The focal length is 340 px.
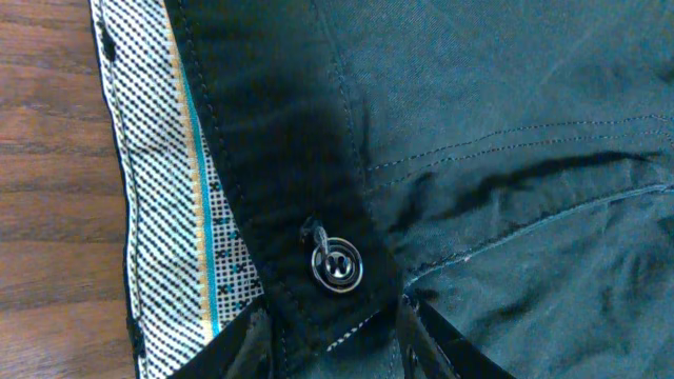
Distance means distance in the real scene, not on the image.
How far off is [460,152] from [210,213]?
8.8cm

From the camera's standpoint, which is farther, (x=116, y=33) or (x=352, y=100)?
(x=352, y=100)

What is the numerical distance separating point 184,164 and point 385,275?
6.8 cm

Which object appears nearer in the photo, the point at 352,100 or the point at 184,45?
the point at 184,45

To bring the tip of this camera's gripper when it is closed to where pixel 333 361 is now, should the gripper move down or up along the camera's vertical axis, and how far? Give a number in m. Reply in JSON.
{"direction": "down", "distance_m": 0.018}

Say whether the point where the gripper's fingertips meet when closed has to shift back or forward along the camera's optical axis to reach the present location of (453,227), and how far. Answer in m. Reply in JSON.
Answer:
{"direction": "forward", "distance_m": 0.026}

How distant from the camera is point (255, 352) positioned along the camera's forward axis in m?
0.072

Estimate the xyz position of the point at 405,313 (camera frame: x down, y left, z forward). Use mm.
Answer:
(32, -17, 88)

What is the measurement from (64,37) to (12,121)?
25mm

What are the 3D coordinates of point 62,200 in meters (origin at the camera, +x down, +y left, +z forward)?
(0.003, 0.071, 0.086)

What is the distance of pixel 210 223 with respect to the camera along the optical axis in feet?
0.303

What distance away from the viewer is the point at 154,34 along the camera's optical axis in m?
0.090

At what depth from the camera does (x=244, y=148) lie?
0.315ft

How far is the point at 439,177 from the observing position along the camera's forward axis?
0.400 feet

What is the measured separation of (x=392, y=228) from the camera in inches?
4.51

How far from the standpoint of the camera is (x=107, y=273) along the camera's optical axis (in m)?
0.090

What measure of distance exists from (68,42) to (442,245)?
124 millimetres

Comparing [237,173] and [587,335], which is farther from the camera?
[587,335]

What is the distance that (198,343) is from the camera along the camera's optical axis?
92mm

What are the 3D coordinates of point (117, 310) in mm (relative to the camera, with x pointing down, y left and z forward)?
(32, 60, 90)

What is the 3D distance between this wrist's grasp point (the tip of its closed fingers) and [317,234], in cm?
2.2

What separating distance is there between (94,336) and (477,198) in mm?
127

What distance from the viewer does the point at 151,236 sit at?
89mm

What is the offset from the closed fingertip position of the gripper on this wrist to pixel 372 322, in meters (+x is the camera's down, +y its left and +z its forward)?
(0.007, -0.011, 0.010)

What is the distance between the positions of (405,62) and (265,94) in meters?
0.051
